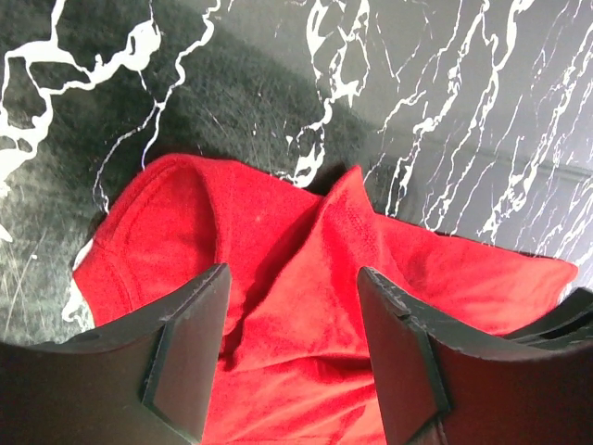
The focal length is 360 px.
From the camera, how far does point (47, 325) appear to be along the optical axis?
168 mm

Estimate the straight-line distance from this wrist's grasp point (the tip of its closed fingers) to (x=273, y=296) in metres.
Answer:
0.08

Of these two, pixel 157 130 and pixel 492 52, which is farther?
pixel 492 52

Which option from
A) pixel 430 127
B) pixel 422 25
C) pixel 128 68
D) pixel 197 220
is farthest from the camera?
pixel 430 127

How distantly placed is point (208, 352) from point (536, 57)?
0.35m

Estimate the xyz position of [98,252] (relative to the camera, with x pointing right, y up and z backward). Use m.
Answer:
(-0.090, -0.012, -0.161)

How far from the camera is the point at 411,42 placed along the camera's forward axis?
0.742 feet

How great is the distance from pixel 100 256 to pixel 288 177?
0.11m

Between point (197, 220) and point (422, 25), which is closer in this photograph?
point (197, 220)

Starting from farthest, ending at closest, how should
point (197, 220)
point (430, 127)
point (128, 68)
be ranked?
1. point (430, 127)
2. point (197, 220)
3. point (128, 68)

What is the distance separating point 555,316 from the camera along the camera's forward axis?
262 mm

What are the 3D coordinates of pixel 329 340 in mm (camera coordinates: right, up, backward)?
(23, -83, -262)

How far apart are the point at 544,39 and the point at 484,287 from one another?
0.798ft

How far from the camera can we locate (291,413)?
27.7 centimetres

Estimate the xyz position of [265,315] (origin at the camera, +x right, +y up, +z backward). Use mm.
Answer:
(-20, -56, -224)

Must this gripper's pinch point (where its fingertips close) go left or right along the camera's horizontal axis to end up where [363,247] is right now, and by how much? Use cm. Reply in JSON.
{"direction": "right", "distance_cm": 4.6}

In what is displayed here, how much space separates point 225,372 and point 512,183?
0.33 meters

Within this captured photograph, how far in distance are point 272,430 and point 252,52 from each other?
0.859 feet

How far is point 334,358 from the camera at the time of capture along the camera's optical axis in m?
0.28

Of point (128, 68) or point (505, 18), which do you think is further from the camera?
point (505, 18)

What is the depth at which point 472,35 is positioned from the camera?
0.25m

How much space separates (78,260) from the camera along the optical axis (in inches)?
6.47

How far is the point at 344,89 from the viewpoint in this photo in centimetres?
21.1

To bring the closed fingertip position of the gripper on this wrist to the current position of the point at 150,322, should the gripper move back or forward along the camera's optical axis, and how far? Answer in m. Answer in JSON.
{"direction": "back", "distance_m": 0.065}

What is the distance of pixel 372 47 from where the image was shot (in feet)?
0.69

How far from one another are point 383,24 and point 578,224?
1.558 ft

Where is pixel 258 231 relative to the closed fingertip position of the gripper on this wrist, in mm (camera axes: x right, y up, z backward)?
(-20, 16, -56)
